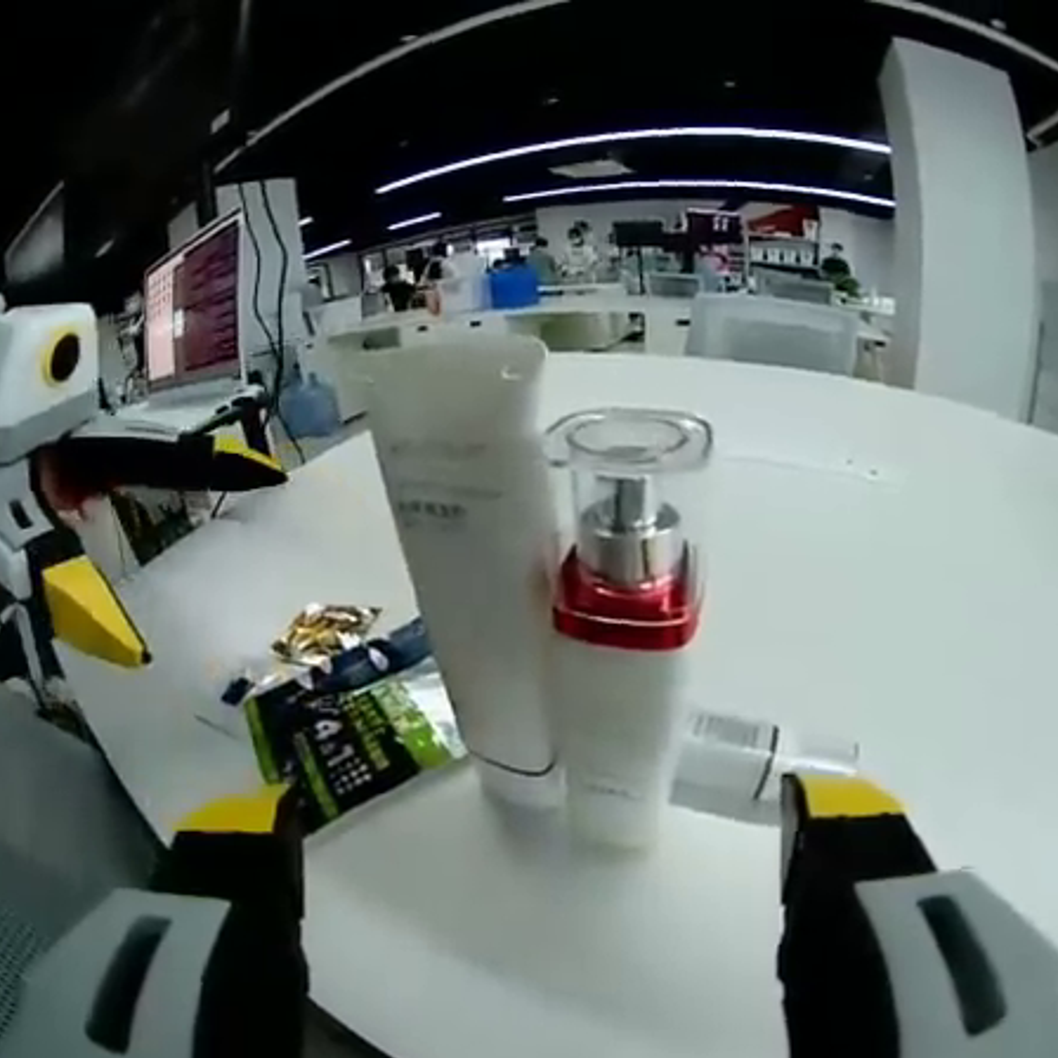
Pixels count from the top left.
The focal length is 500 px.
Which direction, right or left, must x grow across the image so that the tall white bottle at pixel (454, 407) gets a smaller x than the small white bottle at pixel (627, 603)?
right
If the screen darkens row by row starting at the top, which of the small white bottle at pixel (627, 603) or the tall white bottle at pixel (454, 407) goes dark first?
the tall white bottle
To correct an aim that landed on the tall white bottle at pixel (454, 407) when the small white bottle at pixel (627, 603) was the target, which way in the image should it move, left or right?
right
If the photo is rotated 90 degrees clockwise, which ends up farther right: the small white bottle at pixel (627, 603) or the tall white bottle at pixel (454, 407)?
the tall white bottle
